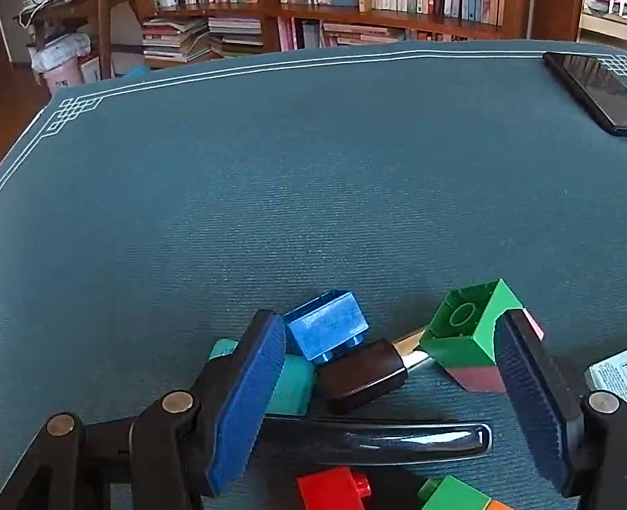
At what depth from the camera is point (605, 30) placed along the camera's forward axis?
2.164m

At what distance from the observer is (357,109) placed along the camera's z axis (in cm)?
34.3

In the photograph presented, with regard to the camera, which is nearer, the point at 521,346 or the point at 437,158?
the point at 521,346

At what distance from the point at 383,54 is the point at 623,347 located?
1.226ft

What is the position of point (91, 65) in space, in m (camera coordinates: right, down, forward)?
(-1.428, -1.097, 2.196)

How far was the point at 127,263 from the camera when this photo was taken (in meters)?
0.256

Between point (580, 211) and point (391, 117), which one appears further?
point (391, 117)

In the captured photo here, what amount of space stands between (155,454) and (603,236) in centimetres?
25.6

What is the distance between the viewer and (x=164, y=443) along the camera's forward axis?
0.230ft

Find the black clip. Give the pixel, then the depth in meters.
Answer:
(387, 436), 0.139 meters

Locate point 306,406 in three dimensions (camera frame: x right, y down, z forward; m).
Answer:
(-0.005, 0.066, 0.178)

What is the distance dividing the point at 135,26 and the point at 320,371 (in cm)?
201.0

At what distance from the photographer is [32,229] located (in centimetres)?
29.2

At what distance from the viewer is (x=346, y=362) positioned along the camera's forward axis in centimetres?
17.7

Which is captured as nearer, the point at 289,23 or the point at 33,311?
the point at 33,311

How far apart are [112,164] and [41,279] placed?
12.7 centimetres

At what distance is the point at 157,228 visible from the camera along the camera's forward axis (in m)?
0.273

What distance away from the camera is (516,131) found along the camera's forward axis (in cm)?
29.7
